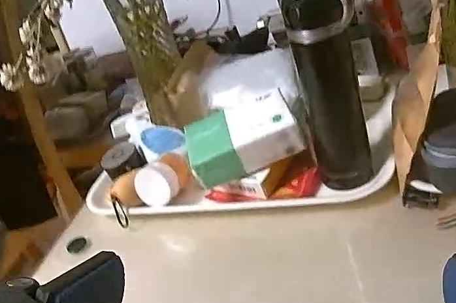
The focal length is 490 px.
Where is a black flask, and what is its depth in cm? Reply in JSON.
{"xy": [331, 91], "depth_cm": 52.0}
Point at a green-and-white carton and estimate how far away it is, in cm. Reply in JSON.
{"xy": [243, 137], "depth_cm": 56.9}
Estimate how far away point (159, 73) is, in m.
0.741
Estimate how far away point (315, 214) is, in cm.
56.4
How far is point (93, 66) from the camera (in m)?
1.256
